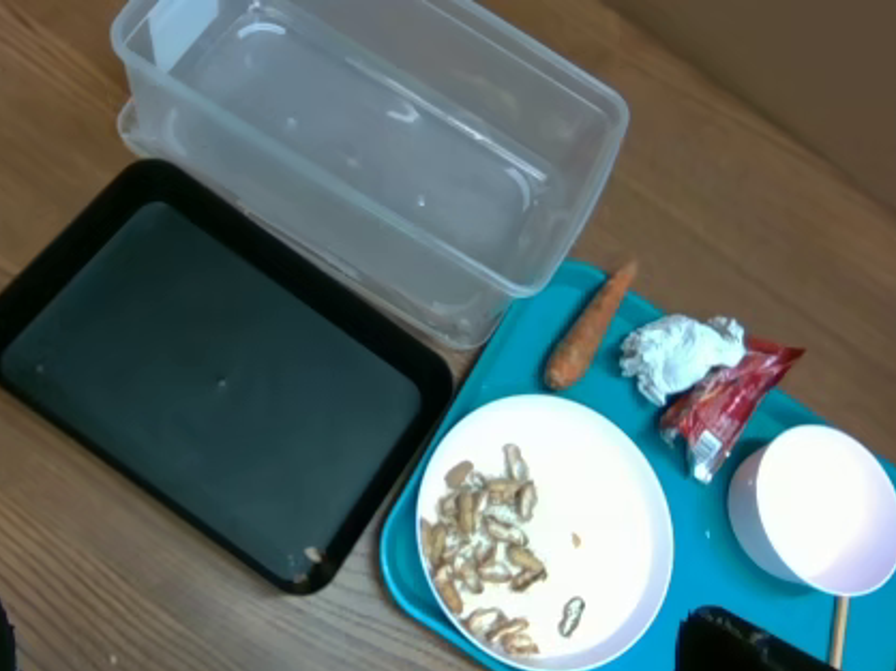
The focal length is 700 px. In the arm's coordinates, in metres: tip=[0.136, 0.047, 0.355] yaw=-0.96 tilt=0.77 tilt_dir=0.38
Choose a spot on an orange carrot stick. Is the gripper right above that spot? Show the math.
Orange carrot stick: at (571, 361)
Spot straight below the gripper: (218, 604)
Offset right in the picture ≈ 0.241 m
Offset up in the picture ≈ 0.170 m
Picture right, in the arm's axes = (cos(yaw), sin(yaw)) = (cos(-0.96), sin(-0.96)) = (0.574, -0.819)
Picture up, in the arm's axes = (-sin(yaw), cos(yaw)) = (0.819, 0.574)
Move = offset right × picture right + offset up × picture up = 0.241 × (0.574, -0.819) + 0.170 × (0.819, 0.574) = (0.278, -0.100) m
Goal = tip + move = (0.136, 0.047) + (0.278, -0.100) = (0.414, -0.053) m
Distance to move = √(0.278² + (-0.100)²) = 0.295 m
Lined up (within 0.02 m)? 0.295 ≥ 0.02, so no
